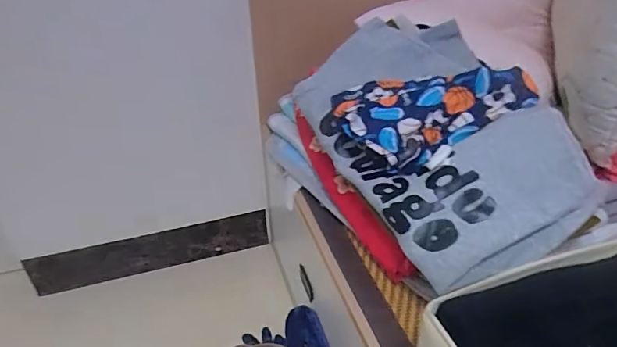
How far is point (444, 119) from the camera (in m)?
0.59
